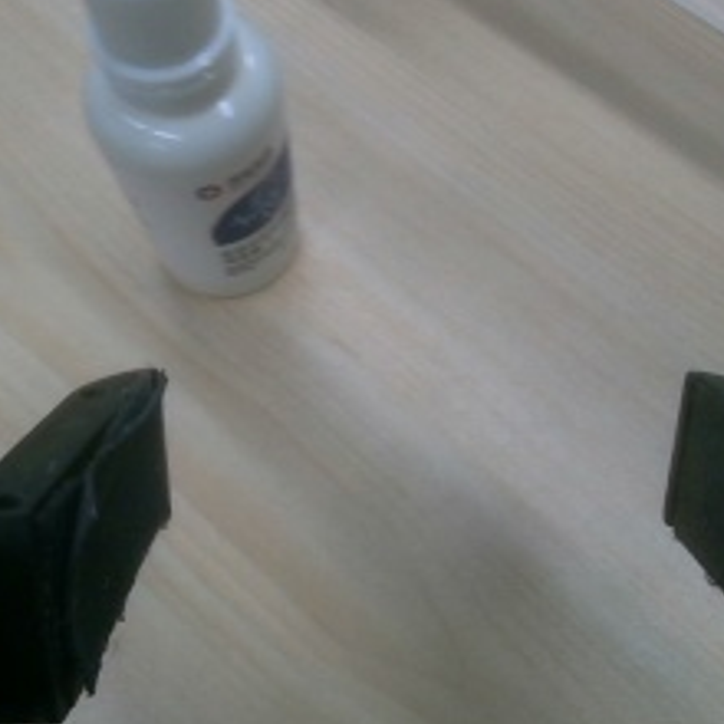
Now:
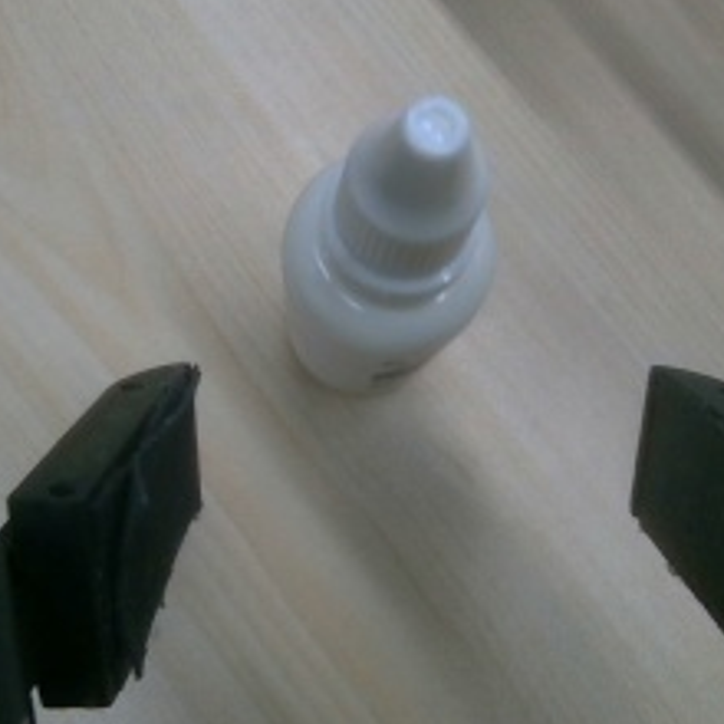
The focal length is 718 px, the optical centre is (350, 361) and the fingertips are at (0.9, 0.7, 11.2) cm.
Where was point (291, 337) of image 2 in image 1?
[161, 259]
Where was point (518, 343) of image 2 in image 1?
[382, 227]
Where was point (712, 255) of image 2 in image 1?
[554, 116]
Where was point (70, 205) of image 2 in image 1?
out of view
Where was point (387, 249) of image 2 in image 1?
[129, 21]
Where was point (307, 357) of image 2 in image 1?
[176, 267]
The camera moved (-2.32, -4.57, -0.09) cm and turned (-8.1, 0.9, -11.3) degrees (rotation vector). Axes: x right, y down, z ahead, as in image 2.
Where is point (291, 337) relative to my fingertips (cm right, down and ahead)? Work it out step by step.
In image 1: (161, 259)
Lens distortion: small
Without the rotation = (161, 259) rotated by (8.1, -0.9, 11.3) degrees = (177, 114)
Shift in y = 114 - 337 = -223 px
Pixels from centre = 114 - 361 = -247 px
Depth = (focal length * move down - pixels from centre * move ahead) / shift = (718 * (-4.57) - (-247) * (-0.09)) / (-223) = (-3281.26 - 22.23) / (-223) = -3303.49 / (-223) = 14.8 cm
Right of the camera = (x - centre x) * depth / focal length = (291 - 350) * 14.8 / 718 = -1.2 cm
Down from the camera = (y - centre y) * depth / focal length = (337 - 361) * 14.8 / 718 = -0.5 cm
Offset = (right, down, depth) - fingertips = (-1.2, -0.5, 14.8) - (0.9, 0.7, 11.2) = (-2.1, -1.2, 3.6) cm
Would closing now pinch that exact spot? no
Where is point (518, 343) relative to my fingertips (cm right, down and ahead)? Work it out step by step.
In image 1: (382, 227)
Lens distortion: small
Without the rotation = (382, 227) rotated by (8.1, -0.9, 11.3) degrees = (409, 127)
Shift in y = 127 - 343 = -216 px
Pixels from centre = 127 - 361 = -234 px
Depth = (focal length * move down - pixels from centre * move ahead) / shift = (718 * (-4.57) - (-234) * (-0.09)) / (-216) = (-3281.26 - 21.06) / (-216) = -3302.32 / (-216) = 15.3 cm
Right of the camera = (x - centre x) * depth / focal length = (518 - 350) * 15.3 / 718 = 3.6 cm
Down from the camera = (y - centre y) * depth / focal length = (343 - 361) * 15.3 / 718 = -0.4 cm
Offset = (right, down, depth) - fingertips = (3.6, -0.4, 15.3) - (0.9, 0.7, 11.2) = (2.7, -1.1, 4.1) cm
Would closing now pinch that exact spot? no
